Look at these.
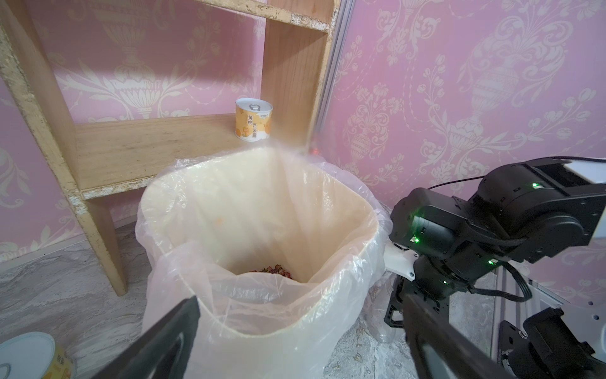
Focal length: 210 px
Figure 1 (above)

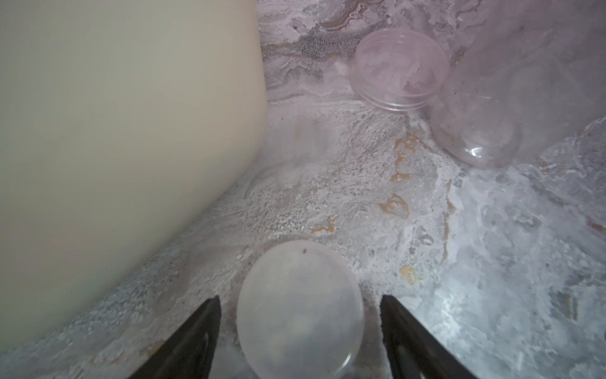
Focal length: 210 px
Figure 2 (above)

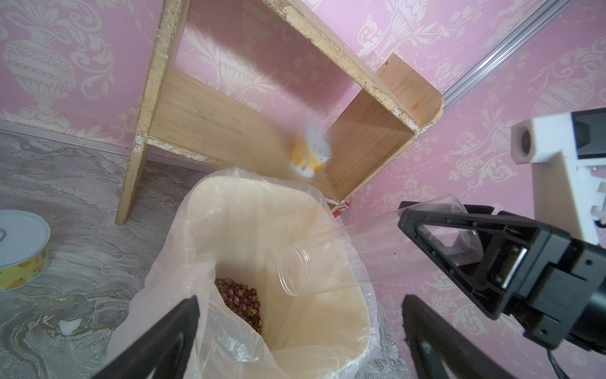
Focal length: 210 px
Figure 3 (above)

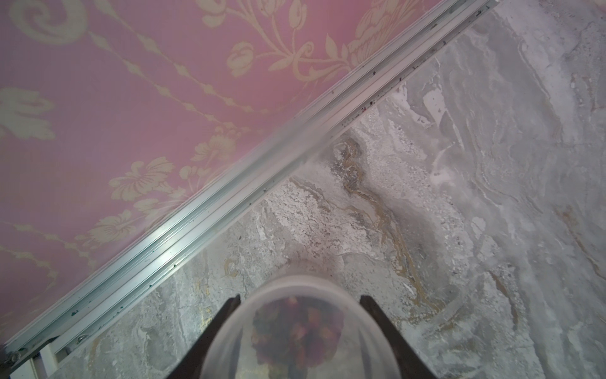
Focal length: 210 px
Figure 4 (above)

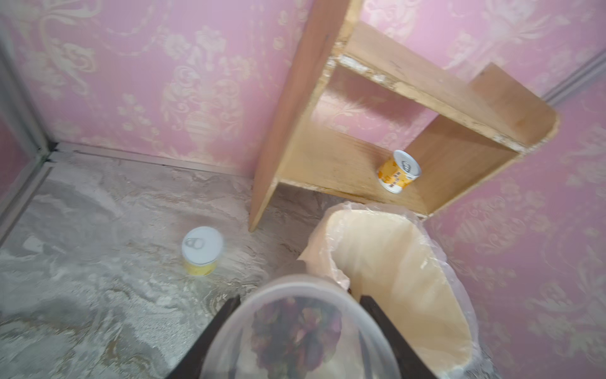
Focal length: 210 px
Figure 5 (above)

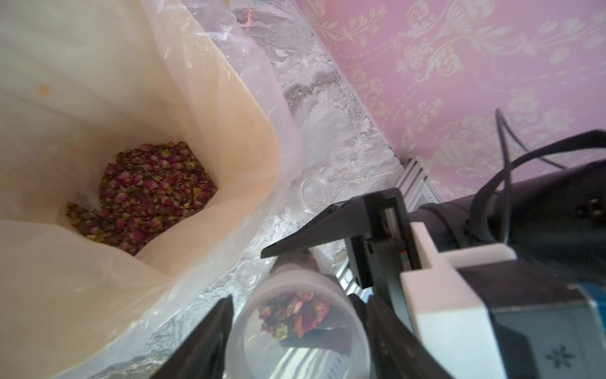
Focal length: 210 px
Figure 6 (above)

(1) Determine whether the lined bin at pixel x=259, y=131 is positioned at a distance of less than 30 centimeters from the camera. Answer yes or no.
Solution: yes
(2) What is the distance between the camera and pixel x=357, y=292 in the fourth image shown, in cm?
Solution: About 16.8 centimeters.
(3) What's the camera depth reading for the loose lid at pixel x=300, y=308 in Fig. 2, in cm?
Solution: It's roughly 10.2 centimeters from the lens.
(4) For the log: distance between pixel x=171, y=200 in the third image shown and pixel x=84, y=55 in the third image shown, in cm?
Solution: The distance is about 27.4 centimeters.
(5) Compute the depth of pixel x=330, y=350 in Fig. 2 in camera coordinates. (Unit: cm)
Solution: 9.6 centimeters or so.
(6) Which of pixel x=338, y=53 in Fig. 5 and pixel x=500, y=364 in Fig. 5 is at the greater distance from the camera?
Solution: Pixel x=500, y=364 in Fig. 5 lies farther out.
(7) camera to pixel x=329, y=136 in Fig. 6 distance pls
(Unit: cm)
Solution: Approximately 55.3 centimeters.
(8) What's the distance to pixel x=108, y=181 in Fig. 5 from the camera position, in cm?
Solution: Roughly 47.0 centimeters.
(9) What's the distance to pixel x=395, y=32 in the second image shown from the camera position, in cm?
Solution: Estimated at 18.4 centimeters.
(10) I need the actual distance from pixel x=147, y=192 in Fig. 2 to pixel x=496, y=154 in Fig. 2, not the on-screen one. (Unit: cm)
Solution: They're about 19.1 centimeters apart.
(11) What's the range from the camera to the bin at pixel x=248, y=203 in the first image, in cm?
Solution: About 34.2 centimeters.
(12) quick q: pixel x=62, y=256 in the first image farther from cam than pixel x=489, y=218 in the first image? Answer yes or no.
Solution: yes
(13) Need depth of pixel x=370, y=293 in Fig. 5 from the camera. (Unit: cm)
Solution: Maybe 45.6 centimeters.
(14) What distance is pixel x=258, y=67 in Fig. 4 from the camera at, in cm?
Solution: It's roughly 17.4 centimeters from the lens.
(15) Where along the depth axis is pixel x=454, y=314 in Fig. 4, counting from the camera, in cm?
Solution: The camera is 16.1 centimeters from pixel x=454, y=314 in Fig. 4.
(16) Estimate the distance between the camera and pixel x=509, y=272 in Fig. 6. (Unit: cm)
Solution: 7.2 centimeters from the camera.
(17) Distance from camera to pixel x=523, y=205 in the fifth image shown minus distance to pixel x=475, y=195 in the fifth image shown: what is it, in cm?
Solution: -11.9 centimeters, approximately.
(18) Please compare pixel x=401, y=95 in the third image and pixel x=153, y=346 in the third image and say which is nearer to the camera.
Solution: Pixel x=153, y=346 in the third image is nearer the lens.
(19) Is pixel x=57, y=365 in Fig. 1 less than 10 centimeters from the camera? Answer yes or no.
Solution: no
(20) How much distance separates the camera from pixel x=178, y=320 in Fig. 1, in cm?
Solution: Looks like 8.0 centimeters.
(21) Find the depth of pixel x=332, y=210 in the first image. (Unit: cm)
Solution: About 29.4 centimeters.
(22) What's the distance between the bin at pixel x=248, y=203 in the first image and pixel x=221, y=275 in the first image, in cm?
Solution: Close to 16.9 centimeters.
